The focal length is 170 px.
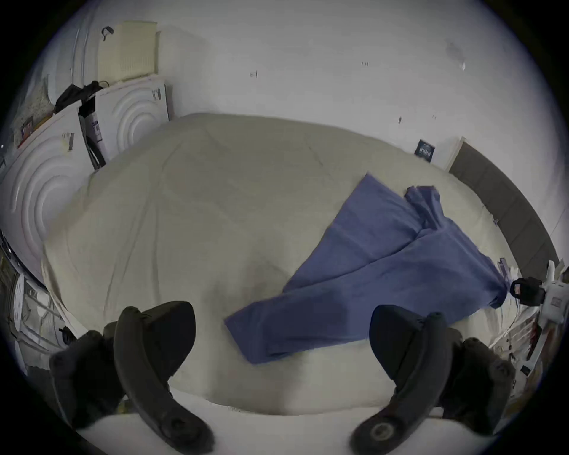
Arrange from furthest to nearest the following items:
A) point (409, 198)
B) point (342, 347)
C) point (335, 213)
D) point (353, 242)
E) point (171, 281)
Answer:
point (409, 198)
point (335, 213)
point (353, 242)
point (171, 281)
point (342, 347)

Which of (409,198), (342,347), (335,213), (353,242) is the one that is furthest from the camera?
(409,198)

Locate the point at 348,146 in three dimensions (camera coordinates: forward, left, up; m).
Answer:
(0.602, -0.259, 0.335)

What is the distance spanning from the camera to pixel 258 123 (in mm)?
700

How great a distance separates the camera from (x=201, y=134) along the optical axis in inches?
21.11

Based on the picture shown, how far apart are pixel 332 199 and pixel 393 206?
0.544ft

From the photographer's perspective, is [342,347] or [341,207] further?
[341,207]

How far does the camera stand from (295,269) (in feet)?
0.711

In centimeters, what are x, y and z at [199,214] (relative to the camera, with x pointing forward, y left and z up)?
(26.0, 14.5, 2.4)

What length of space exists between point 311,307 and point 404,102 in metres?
1.278

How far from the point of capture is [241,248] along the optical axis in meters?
0.228

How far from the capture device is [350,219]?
0.955 ft

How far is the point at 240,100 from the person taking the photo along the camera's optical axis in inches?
33.24

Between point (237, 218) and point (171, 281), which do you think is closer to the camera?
point (171, 281)

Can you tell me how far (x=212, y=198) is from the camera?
0.949 ft

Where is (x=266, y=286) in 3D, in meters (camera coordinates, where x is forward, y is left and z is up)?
(0.198, 0.022, -0.071)

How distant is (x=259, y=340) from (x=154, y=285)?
6.05 inches

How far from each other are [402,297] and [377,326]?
0.176 meters

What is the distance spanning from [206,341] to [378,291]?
22.9cm

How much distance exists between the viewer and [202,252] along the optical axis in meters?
0.216

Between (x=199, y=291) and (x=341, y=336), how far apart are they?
0.583 ft

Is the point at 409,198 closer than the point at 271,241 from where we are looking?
No

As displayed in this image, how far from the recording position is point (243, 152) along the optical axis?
42.6cm
